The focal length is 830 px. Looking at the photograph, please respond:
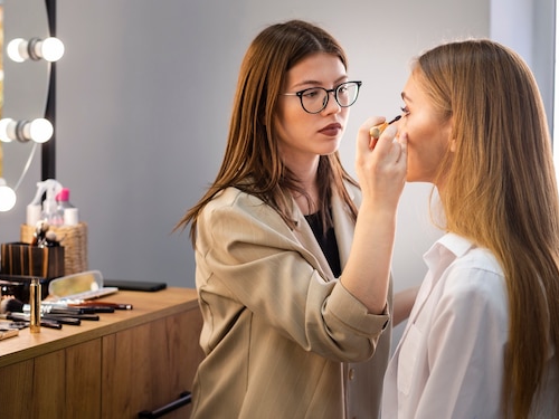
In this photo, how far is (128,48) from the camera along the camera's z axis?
2.33 meters

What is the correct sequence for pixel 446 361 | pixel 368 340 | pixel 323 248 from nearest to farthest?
pixel 446 361
pixel 368 340
pixel 323 248

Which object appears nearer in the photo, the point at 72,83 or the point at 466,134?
the point at 466,134

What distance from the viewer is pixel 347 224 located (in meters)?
1.62

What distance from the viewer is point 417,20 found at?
78.2 inches

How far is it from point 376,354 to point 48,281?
0.74 metres

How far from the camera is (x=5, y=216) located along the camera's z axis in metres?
2.38

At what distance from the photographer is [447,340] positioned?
1.03m

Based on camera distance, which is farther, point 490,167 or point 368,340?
point 368,340

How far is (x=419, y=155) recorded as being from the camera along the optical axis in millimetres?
1248

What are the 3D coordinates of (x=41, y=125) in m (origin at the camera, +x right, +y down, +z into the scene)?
(-0.58, -0.21, 2.05)

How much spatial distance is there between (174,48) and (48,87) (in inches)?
14.6

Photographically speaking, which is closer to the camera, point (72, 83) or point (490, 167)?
point (490, 167)

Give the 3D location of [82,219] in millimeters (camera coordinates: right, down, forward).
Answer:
(-575, 29, 2428)

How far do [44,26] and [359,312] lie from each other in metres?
1.23

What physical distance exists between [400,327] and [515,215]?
100 cm

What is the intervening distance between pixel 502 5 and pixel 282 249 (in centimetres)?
95

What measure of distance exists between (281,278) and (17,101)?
3.33 feet

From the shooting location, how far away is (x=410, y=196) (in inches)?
79.4

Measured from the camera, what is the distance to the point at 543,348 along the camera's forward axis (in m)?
1.03

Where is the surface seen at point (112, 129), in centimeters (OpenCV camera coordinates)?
(-47, -23, 236)

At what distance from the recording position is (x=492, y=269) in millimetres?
1047

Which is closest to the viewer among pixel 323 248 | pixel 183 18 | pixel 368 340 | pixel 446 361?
pixel 446 361
